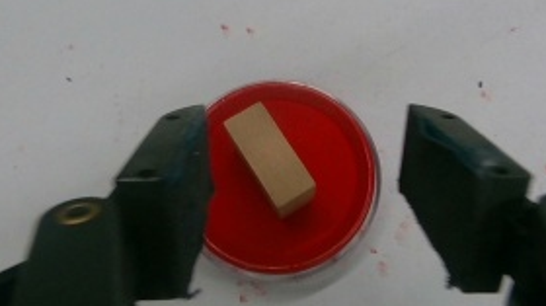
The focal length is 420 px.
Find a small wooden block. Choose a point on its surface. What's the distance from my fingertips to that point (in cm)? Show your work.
Where the fingertips would meet: at (303, 147), depth: about 10.8 cm
Small wooden block: at (268, 158), depth: about 13.9 cm
Ahead = object depth - fingertip depth = 13.9 - 10.8 = 3.1 cm
Right of the fingertips: about -1.0 cm
Down from the fingertips: about 0.2 cm
Total distance = sqrt(ahead^2 + right^2 + down^2) = sqrt(3.1^2 + (-1.0)^2 + 0.2^2) = 3.3 cm
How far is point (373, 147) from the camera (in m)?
0.165
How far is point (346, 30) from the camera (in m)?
0.197
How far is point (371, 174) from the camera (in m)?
0.161
